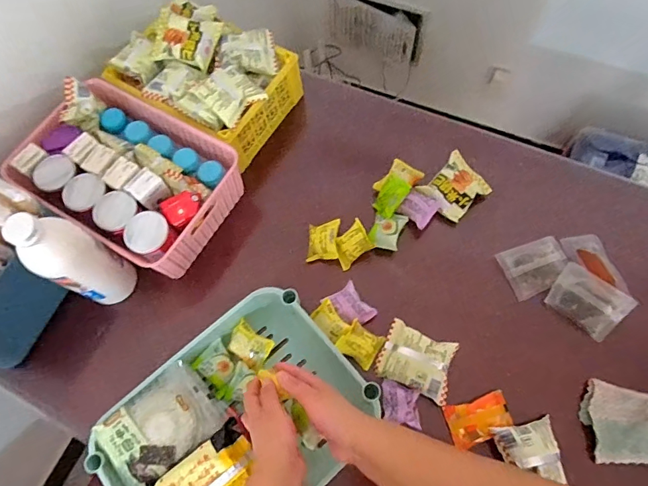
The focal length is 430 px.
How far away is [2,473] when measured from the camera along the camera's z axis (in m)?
1.167

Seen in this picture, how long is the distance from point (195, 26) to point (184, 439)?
0.661 metres

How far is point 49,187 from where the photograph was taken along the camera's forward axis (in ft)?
2.195

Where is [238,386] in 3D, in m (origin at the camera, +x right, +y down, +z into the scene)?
(-0.128, 0.213, 0.633)

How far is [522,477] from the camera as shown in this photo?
0.376m

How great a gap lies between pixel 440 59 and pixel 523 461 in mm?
1179

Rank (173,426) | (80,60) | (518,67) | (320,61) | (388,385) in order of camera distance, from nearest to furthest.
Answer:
(173,426)
(388,385)
(80,60)
(518,67)
(320,61)

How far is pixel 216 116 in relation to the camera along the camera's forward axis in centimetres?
70.7

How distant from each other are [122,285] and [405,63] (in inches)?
44.24

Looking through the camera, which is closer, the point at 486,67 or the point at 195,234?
the point at 195,234

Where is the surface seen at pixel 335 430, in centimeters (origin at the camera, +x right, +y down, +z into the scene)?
(1.3, 20.3, 46.3)

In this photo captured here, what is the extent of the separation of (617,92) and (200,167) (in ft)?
4.046

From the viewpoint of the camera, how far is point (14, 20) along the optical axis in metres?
0.861

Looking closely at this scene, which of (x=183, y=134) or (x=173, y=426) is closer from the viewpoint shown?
(x=173, y=426)

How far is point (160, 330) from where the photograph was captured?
2.675 feet

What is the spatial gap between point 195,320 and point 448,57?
1.101 meters

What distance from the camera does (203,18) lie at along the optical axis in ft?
2.511

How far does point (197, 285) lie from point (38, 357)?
10.94 inches

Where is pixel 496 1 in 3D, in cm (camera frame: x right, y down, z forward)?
(47.4, -66.4, 117.1)

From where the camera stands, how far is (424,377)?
0.622 meters

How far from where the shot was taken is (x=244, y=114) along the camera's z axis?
72.1 centimetres

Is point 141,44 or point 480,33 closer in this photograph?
point 141,44

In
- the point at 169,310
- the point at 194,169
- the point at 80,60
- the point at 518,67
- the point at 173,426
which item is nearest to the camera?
the point at 173,426
